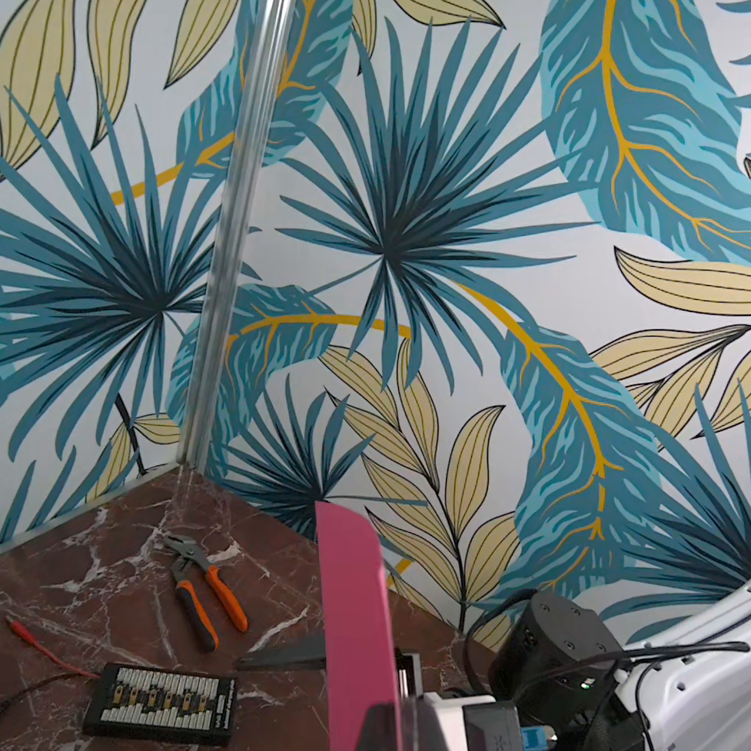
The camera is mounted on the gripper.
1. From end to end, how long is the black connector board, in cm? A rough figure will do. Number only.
14
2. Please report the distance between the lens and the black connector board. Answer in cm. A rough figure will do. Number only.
55
